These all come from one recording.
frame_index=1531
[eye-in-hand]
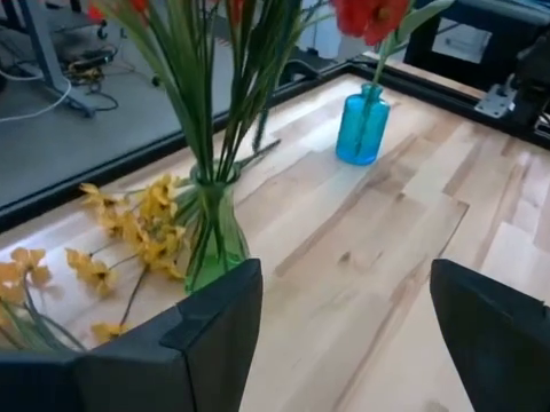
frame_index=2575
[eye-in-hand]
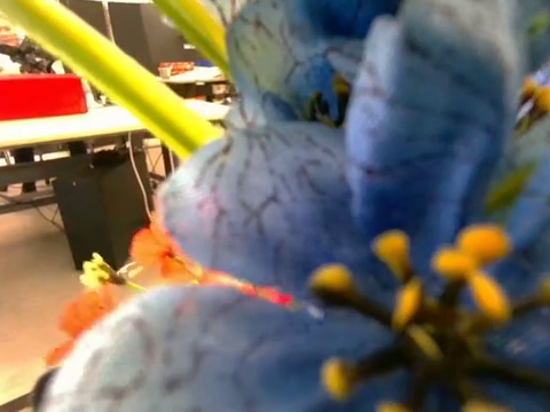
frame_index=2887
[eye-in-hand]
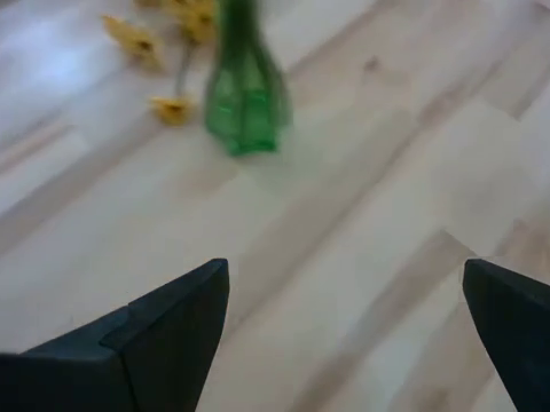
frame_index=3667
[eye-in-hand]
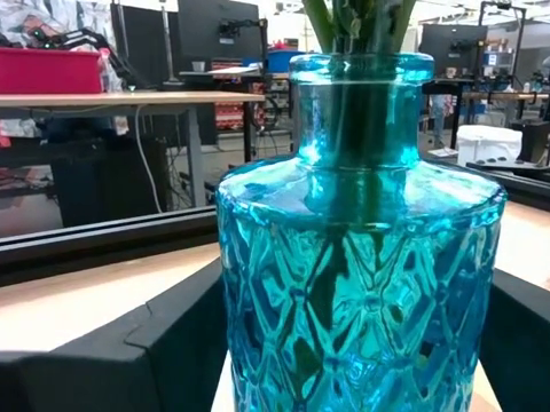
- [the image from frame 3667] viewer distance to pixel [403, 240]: 69 mm
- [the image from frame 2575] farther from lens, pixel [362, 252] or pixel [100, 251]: Pixel [100, 251]
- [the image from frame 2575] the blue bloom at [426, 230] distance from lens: 66 mm
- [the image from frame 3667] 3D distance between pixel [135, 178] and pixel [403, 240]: 2315 mm
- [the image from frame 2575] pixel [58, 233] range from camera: 2826 mm
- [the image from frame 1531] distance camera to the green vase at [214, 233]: 308 mm
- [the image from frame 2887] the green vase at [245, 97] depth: 243 mm
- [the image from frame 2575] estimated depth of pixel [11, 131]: 1818 mm
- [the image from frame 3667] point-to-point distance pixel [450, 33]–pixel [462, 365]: 4055 mm
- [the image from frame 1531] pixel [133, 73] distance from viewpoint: 2694 mm
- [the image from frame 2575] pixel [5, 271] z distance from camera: 2376 mm
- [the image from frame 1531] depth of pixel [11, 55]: 2522 mm
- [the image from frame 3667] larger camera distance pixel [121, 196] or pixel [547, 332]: Pixel [121, 196]
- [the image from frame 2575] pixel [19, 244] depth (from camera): 2698 mm
